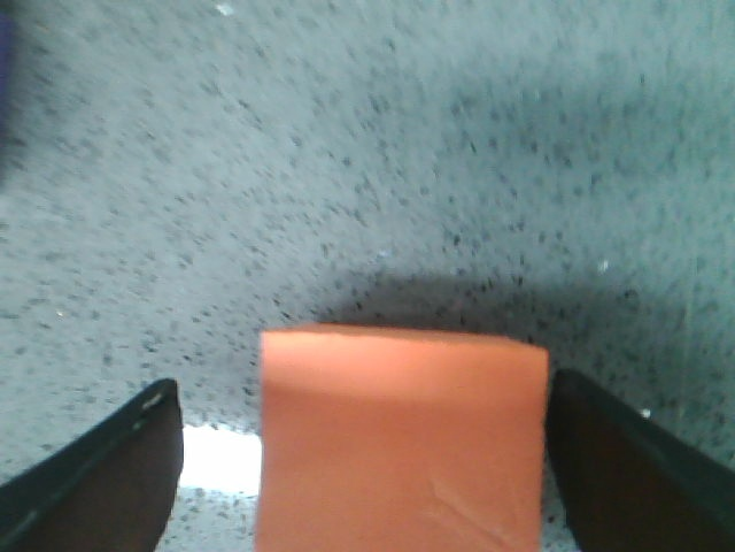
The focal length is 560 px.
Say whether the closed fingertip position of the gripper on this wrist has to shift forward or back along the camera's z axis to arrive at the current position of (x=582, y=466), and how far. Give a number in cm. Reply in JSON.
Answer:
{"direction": "back", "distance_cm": 1.7}

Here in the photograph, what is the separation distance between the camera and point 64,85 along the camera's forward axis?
18.9cm

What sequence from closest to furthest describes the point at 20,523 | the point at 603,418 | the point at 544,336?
the point at 20,523
the point at 603,418
the point at 544,336

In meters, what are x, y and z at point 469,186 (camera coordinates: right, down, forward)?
(0.033, -0.024, 0.178)

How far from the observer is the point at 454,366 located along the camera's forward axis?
0.116m

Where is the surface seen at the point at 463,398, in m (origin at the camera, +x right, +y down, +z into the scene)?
(0.020, 0.028, 0.115)

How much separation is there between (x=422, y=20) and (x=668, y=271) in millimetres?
110

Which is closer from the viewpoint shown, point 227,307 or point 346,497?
point 346,497

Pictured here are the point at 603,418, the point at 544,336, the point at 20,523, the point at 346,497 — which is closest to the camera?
the point at 20,523

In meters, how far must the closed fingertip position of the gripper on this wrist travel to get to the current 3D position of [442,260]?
0.072

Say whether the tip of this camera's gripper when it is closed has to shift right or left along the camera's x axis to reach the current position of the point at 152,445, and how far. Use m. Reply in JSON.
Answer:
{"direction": "left", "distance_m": 0.039}

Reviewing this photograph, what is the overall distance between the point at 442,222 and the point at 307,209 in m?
0.043

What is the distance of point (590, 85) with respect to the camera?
178mm

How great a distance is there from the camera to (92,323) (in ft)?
0.603

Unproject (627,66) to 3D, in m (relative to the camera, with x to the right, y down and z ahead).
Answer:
(0.082, -0.061, 0.177)

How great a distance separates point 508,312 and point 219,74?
0.121 meters

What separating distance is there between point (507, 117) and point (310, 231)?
0.072 meters

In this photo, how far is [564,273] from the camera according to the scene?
174mm

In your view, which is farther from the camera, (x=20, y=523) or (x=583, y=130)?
(x=583, y=130)

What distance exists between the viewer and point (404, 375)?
117 millimetres

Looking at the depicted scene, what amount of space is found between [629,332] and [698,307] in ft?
0.070

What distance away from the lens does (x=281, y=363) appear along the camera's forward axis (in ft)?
0.390

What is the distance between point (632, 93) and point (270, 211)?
119 millimetres

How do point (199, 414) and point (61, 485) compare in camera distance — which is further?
point (199, 414)

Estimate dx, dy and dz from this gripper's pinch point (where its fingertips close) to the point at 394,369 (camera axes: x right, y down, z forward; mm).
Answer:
(3, -10, 1)

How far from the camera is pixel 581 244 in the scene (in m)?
0.174

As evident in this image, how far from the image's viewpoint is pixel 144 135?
18.7cm
